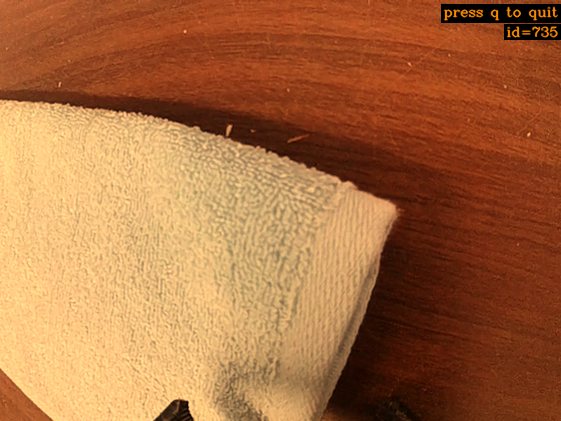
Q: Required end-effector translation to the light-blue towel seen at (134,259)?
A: left by 52 millimeters / up by 36 millimeters / forward by 34 millimeters
